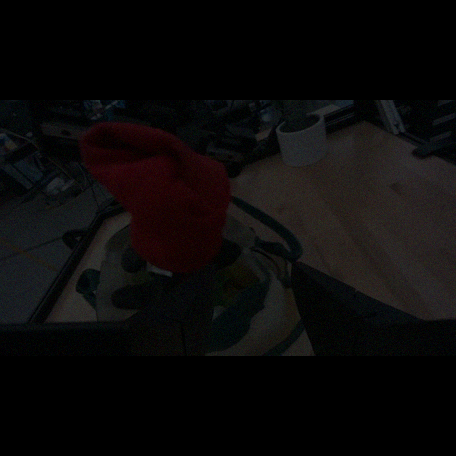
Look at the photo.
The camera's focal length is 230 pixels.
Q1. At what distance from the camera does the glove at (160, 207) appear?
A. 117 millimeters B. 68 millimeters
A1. A.

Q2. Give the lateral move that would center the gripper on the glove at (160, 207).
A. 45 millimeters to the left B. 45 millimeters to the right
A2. A.

